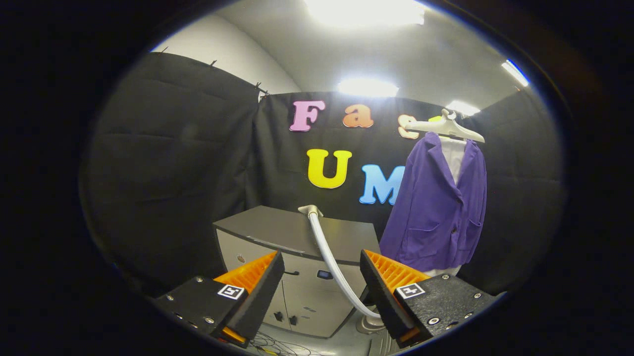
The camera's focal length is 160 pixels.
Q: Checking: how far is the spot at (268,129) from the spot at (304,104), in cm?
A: Approx. 36.8 centimeters
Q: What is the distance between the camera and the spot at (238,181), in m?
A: Approx. 1.104 meters
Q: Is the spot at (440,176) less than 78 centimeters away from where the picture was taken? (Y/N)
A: Y
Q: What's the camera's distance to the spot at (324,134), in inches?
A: Approx. 44.4 inches
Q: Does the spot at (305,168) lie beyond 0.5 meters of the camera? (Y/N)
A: Y
